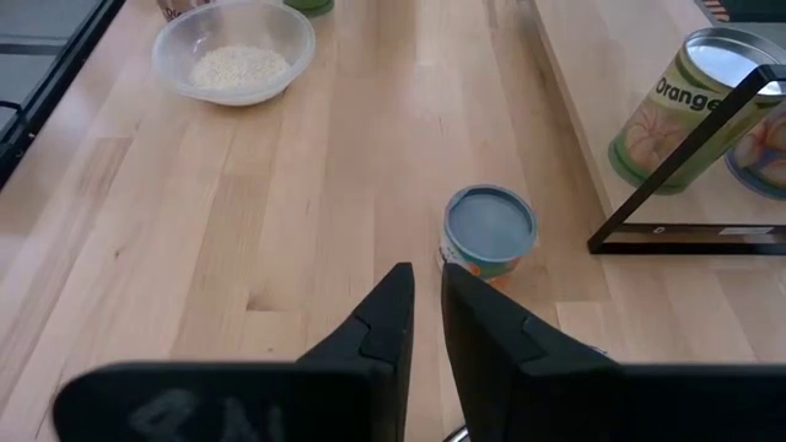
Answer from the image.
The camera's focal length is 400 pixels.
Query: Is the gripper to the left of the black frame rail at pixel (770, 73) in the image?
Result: Yep
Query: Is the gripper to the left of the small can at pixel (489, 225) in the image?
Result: Yep
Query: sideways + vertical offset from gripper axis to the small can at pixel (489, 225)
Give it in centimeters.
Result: right 6.1, down 4.7
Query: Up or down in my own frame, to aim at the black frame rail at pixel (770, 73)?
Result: up
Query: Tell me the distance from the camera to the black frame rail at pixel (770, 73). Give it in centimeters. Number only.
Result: 18.2
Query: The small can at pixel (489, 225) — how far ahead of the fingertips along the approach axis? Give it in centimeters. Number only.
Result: 17.1
